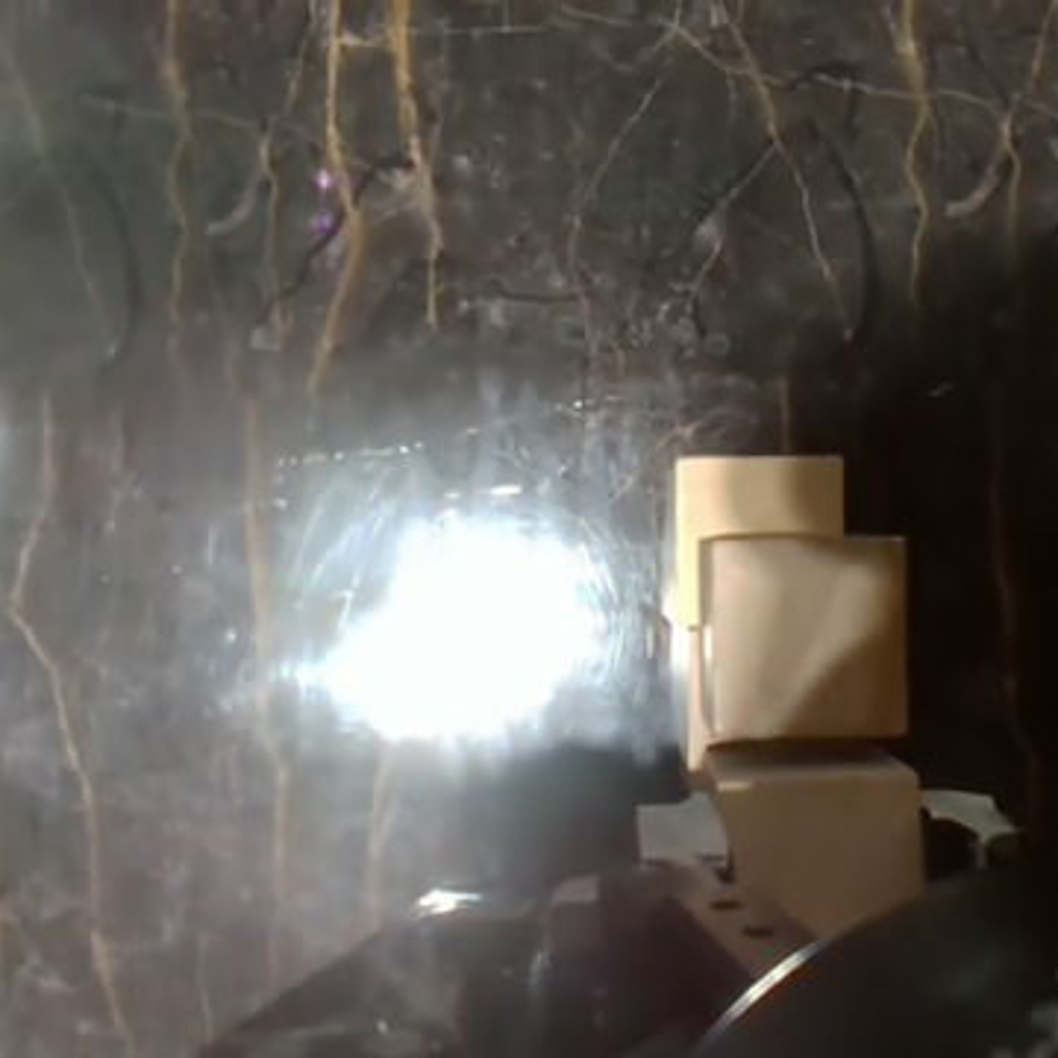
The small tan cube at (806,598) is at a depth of 7.9 inches.
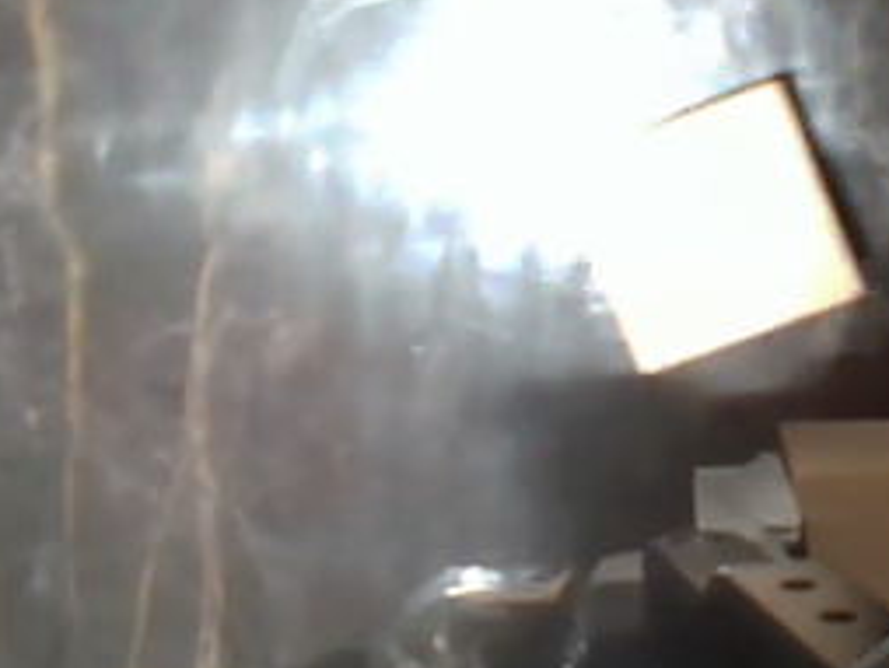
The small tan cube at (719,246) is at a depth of 7.8 inches.
